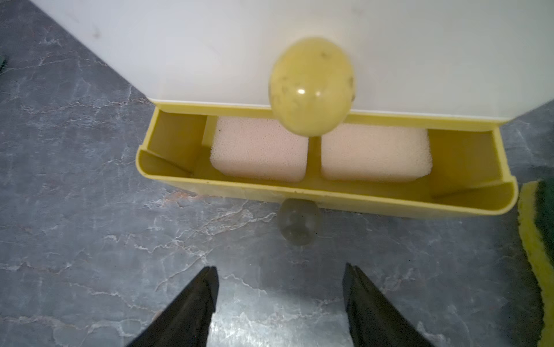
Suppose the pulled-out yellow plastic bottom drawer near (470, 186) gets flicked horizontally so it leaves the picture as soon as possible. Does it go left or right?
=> right
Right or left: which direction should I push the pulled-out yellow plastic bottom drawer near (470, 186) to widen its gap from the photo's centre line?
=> right
